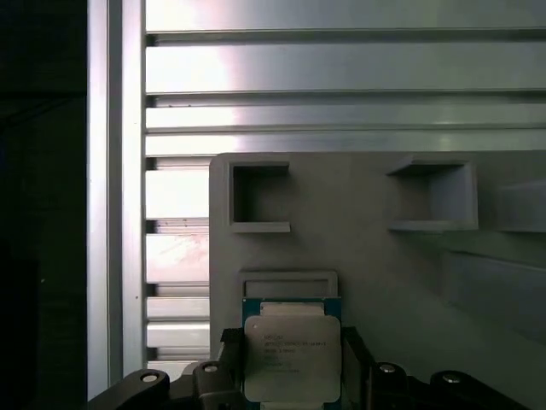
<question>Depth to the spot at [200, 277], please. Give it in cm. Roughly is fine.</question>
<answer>approx. 21 centimeters</answer>
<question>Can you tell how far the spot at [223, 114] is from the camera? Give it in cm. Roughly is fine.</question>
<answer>approx. 22 centimeters</answer>
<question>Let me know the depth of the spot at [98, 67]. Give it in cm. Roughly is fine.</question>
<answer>approx. 21 centimeters</answer>
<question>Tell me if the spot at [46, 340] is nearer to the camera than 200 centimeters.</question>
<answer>yes</answer>
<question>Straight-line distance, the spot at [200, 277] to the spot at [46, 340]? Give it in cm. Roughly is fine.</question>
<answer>approx. 112 centimeters</answer>
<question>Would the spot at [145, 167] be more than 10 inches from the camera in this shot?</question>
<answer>no</answer>
